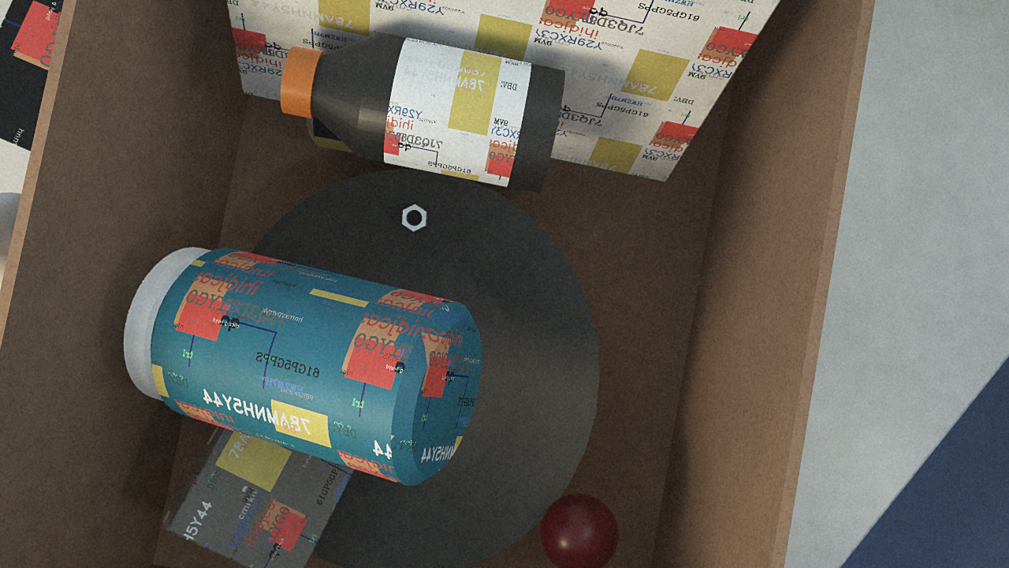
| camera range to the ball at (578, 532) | 44.1 cm |
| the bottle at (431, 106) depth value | 38.2 cm |
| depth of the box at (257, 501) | 44.9 cm |
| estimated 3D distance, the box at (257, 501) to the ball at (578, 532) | 15.7 cm |
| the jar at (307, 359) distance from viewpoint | 36.5 cm |
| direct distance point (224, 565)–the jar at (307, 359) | 24.3 cm |
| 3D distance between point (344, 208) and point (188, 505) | 17.7 cm |
